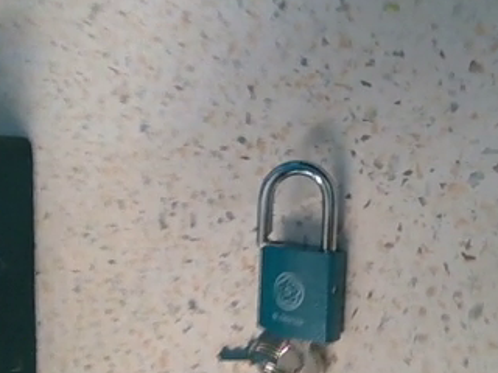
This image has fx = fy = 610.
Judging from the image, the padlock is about 4.7 centimeters long.
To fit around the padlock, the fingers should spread 2.3 centimeters.
